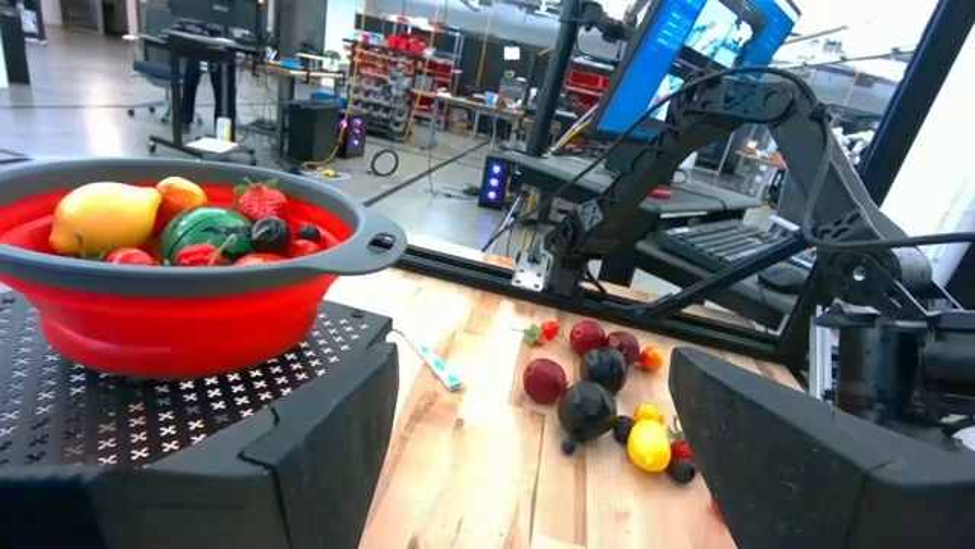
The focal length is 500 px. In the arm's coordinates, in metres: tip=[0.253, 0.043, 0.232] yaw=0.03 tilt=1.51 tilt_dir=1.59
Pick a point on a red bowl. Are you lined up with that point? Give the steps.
Red bowl: pixel (140, 321)
Spot straight below the gripper: below the picture
Offset right in the picture ≈ -0.149 m
Offset up in the picture ≈ 0.090 m
Picture right, in the arm's axes = (cos(yaw), sin(yaw)) = (cos(0.03), sin(0.03)) = (1.000, 0.030)
Picture up, in the arm's axes = (-sin(yaw), cos(yaw)) = (-0.030, 1.000)
Move = offset right · picture right + offset up · picture up = -0.149 · (1.000, 0.030) + 0.090 · (-0.030, 1.000) = (-0.152, 0.086) m
Target = tip + move = (0.253, 0.043) + (-0.152, 0.086) = (0.101, 0.129) m
Length of the move = √((-0.152)² + 0.086²) = 0.175 m
Lined up (within 0.02 m)? 0.175 ≥ 0.02, so no
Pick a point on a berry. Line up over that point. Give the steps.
Berry: pixel (681, 470)
Spot straight below the gripper: below the picture
Offset right in the picture ≈ 0.222 m
Offset up in the picture ≈ 0.261 m
Picture right, in the arm's axes = (cos(yaw), sin(yaw)) = (cos(0.03), sin(0.03)) = (1.000, 0.030)
Picture up, in the arm's axes = (-sin(yaw), cos(yaw)) = (-0.030, 1.000)
Move = offset right · picture right + offset up · picture up = 0.222 · (1.000, 0.030) + 0.261 · (-0.030, 1.000) = (0.214, 0.268) m
Target = tip + move = (0.253, 0.043) + (0.214, 0.268) = (0.467, 0.311) m
Length of the move = √(0.214² + 0.268²) = 0.343 m
Lined up before the move (within 0.02 m)? 0.343 ≥ 0.02, so no
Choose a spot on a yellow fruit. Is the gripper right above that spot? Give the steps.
Yellow fruit: pixel (107, 211)
Spot straight below the gripper: below the picture
Offset right in the picture ≈ -0.222 m
Offset up in the picture ≈ 0.176 m
Picture right, in the arm's axes = (cos(yaw), sin(yaw)) = (cos(0.03), sin(0.03)) = (1.000, 0.030)
Picture up, in the arm's axes = (-sin(yaw), cos(yaw)) = (-0.030, 1.000)
Move = offset right · picture right + offset up · picture up = -0.222 · (1.000, 0.030) + 0.176 · (-0.030, 1.000) = (-0.227, 0.169) m
Target = tip + move = (0.253, 0.043) + (-0.227, 0.169) = (0.026, 0.212) m
Length of the move = √((-0.227)² + 0.169²) = 0.283 m
Lined up (within 0.02 m)? 0.283 ≥ 0.02, so no
